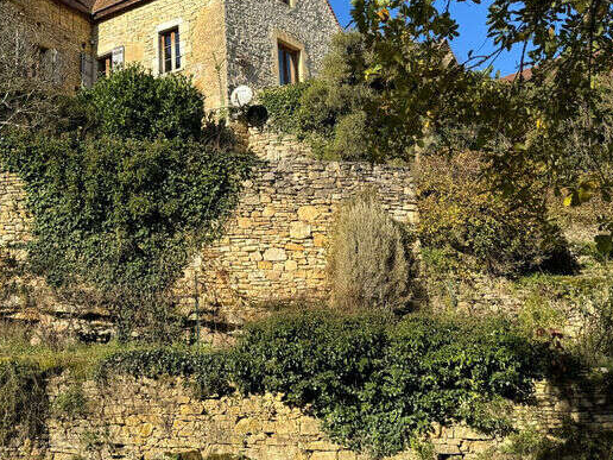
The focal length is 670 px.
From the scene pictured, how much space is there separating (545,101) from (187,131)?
979 centimetres

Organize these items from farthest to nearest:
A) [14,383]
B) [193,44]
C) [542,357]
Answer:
[193,44] → [542,357] → [14,383]

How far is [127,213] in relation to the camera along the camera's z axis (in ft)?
33.3

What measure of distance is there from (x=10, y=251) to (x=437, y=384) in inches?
255

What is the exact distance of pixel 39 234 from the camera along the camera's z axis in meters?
9.98

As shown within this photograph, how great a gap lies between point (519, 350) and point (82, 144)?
279 inches

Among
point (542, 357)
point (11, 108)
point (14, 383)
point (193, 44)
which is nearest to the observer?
point (14, 383)

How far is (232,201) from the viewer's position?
10.8 m

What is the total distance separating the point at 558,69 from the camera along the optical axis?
4739 mm

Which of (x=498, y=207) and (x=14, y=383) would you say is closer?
(x=14, y=383)

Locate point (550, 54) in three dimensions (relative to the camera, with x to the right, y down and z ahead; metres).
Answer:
(1.58, -1.16, 4.64)

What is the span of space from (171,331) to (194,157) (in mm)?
2923

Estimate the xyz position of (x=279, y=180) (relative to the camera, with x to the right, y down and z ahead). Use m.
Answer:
(-0.46, -0.83, 11.09)

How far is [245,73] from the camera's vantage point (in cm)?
1608

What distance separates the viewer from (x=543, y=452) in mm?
8079

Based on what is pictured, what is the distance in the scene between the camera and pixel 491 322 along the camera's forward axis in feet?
29.9

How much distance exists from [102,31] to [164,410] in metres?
13.1

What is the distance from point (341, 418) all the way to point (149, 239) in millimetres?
4098

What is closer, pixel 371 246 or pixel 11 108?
pixel 371 246

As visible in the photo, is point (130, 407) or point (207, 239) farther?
point (207, 239)

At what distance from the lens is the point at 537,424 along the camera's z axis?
8288mm

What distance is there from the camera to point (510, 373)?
822 cm

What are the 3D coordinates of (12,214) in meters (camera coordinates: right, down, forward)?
(-4.65, -0.24, 10.07)
